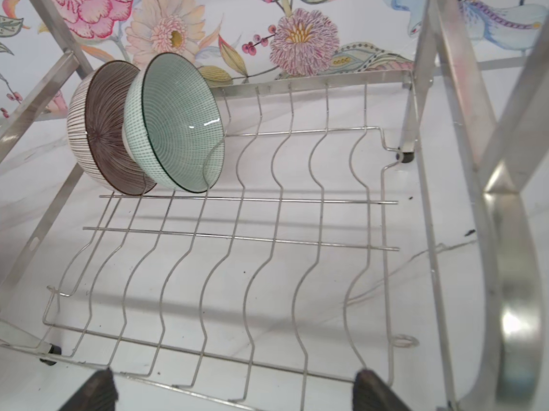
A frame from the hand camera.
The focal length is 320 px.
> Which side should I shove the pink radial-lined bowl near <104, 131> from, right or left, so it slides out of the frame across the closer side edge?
right
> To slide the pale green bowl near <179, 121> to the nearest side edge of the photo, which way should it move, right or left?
left
